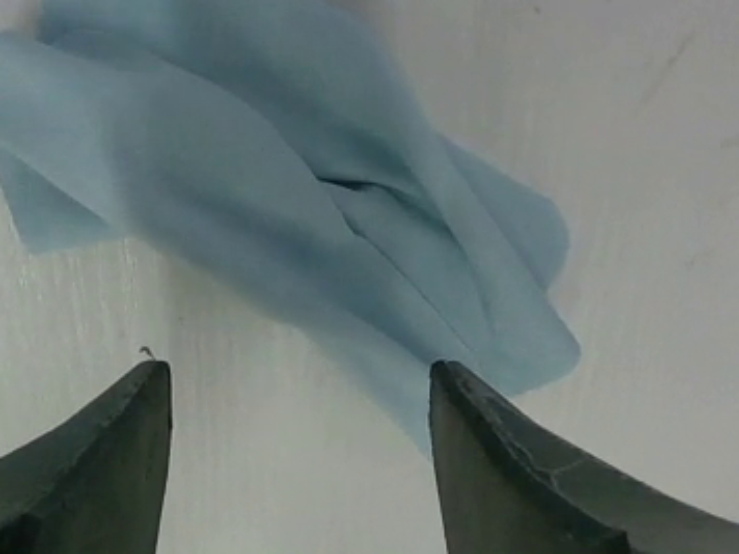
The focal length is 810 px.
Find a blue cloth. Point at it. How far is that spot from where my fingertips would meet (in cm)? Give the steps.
Where the fingertips would meet: pixel (301, 376), depth ≈ 14.9 cm
Blue cloth: pixel (194, 106), depth ≈ 15.3 cm
Forward = object depth - fingertip depth = 15.3 - 14.9 = 0.4 cm
Right of the fingertips ≈ -2.0 cm
Down from the fingertips ≈ -5.1 cm
Distance = sqrt(forward^2 + right^2 + down^2) = sqrt(0.4^2 + (-2.0)^2 + (-5.1)^2) = 5.5 cm
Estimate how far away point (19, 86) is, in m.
0.149
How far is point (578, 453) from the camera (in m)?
0.100
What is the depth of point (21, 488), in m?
0.087
